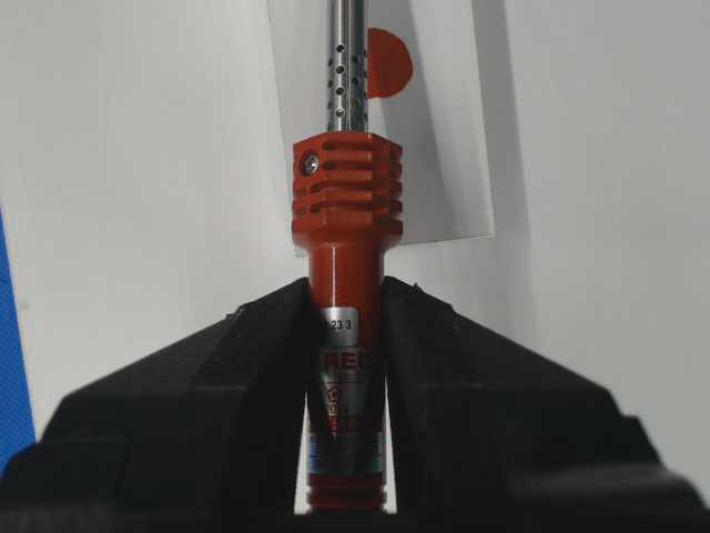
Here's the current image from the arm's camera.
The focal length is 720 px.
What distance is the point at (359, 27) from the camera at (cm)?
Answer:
16.0
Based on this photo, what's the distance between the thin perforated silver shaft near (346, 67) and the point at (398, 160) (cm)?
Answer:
2.3
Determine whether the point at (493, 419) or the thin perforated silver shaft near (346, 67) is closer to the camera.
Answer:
point at (493, 419)
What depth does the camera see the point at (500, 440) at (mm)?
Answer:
74
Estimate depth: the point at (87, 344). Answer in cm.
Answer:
21.3
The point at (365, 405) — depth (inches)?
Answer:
5.6
